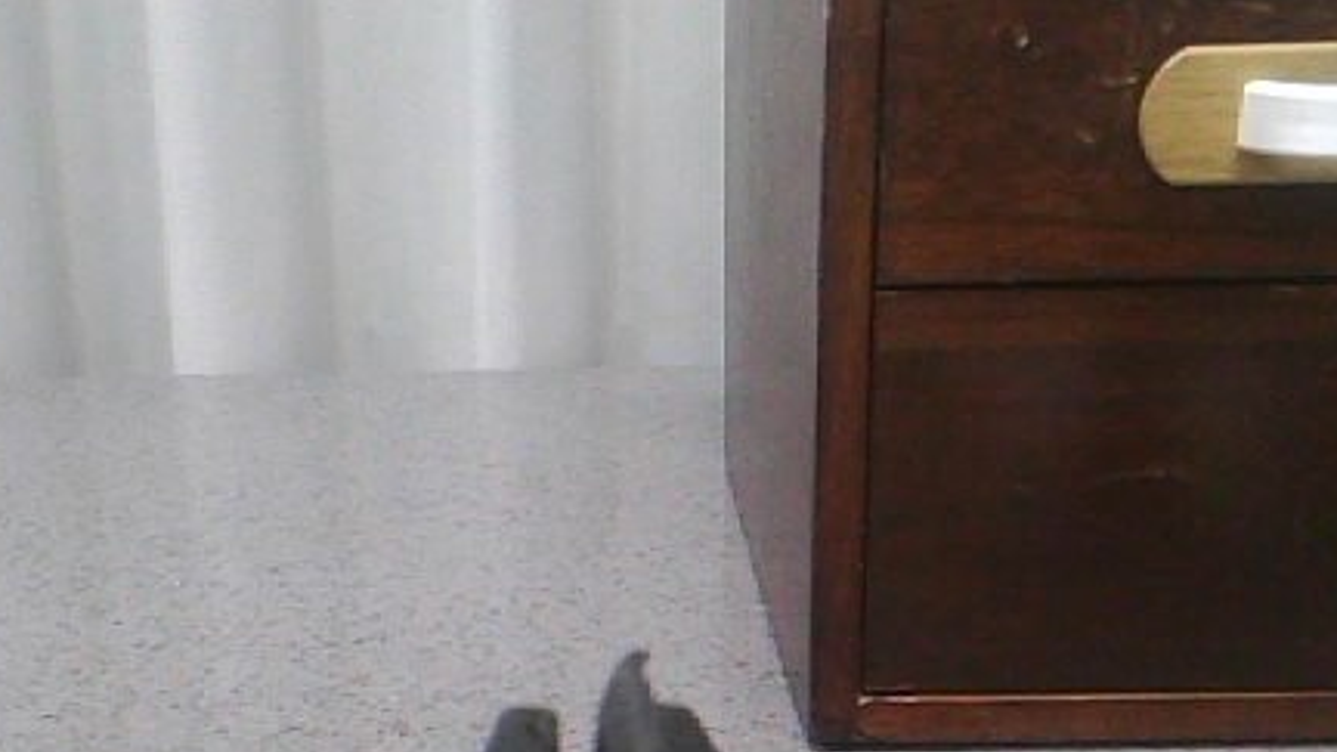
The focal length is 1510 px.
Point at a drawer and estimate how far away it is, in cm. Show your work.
Location: (1146, 490)
Endpoints: (1224, 285), (1229, 690)
Apparent size = √((1229 − 1224)² + (690 − 285)²) = 405 px
Real size ≈ 10.0 cm
Distance from the camera = focal length × real size ÷ apparent size = 1510 × 10.0 ÷ 405 = 37.3 cm
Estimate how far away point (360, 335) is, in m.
0.796
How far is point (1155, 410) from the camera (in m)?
0.352
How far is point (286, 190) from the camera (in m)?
0.769
